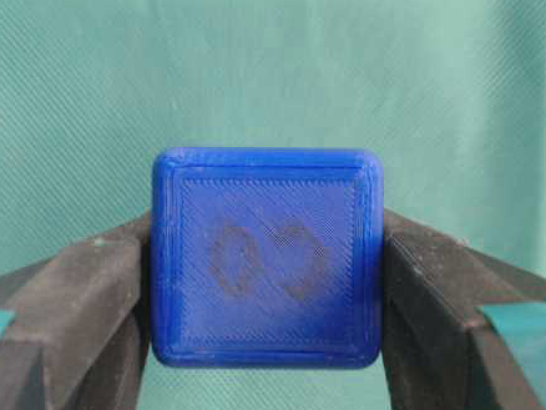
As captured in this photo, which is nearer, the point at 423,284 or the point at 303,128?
the point at 423,284

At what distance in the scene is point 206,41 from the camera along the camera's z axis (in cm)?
20.9

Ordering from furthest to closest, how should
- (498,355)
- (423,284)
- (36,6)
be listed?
(36,6), (423,284), (498,355)

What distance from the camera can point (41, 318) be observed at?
0.100 m

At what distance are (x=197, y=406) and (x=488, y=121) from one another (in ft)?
0.358

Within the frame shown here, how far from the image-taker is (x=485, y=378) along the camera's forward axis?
0.097 meters

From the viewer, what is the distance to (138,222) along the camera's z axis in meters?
0.156

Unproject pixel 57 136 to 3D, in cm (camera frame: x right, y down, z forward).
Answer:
(-5.7, -1.8, 20.8)

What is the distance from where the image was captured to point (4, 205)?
0.207 metres

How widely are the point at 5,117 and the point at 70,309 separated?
0.116 meters

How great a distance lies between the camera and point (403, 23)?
21.2 centimetres

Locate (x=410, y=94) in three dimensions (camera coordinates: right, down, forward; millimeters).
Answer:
(37, -30, 213)

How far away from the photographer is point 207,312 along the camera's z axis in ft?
0.436

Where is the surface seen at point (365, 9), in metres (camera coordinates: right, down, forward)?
(0.025, -0.052, 0.211)

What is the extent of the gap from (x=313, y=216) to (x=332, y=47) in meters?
0.089

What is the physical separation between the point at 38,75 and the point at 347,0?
0.084 m

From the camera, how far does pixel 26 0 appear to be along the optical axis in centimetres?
20.6

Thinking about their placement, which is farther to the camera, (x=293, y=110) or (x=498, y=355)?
(x=293, y=110)

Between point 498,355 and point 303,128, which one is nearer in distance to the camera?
point 498,355

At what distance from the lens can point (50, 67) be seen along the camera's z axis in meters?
0.207

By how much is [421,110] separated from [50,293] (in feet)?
0.430

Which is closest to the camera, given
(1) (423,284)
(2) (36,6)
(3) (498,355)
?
(3) (498,355)

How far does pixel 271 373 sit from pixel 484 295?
0.111 m
